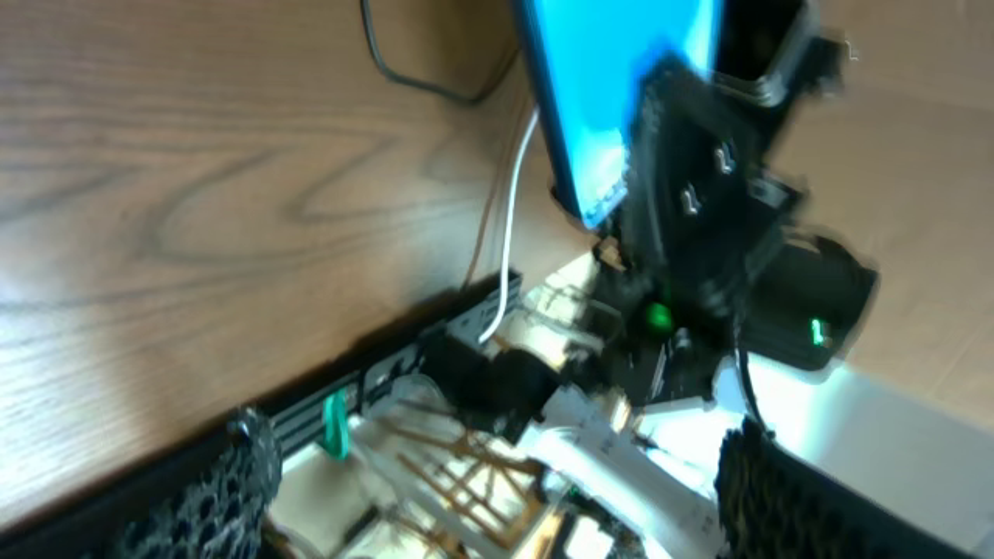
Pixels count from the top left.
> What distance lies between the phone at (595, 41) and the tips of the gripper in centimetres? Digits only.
10
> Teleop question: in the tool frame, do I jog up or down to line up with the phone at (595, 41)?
up
